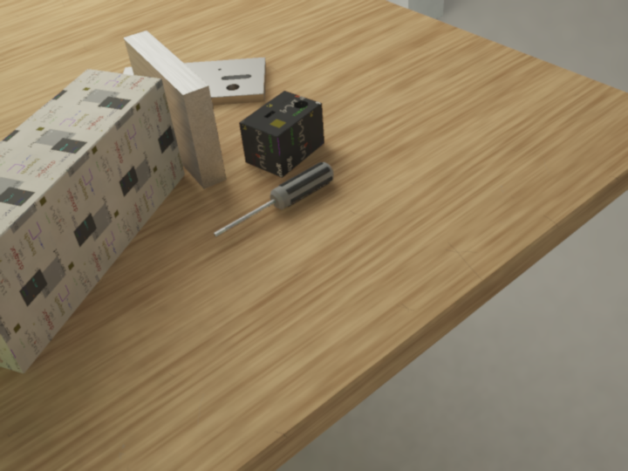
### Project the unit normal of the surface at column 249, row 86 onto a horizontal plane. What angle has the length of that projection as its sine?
around 0 deg

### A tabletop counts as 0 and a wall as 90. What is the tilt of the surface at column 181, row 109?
around 89 deg

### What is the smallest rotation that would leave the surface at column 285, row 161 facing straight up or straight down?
around 90 deg

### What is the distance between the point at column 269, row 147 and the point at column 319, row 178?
around 5.5 cm

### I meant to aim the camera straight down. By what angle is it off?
around 48 deg

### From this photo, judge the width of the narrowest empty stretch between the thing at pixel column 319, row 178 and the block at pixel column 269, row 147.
around 2.2 cm

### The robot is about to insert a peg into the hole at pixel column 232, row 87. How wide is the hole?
around 1.5 cm

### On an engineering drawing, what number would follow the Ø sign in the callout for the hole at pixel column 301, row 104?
around 1.4 cm

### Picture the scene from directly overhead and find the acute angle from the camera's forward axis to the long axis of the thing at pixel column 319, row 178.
around 53 deg

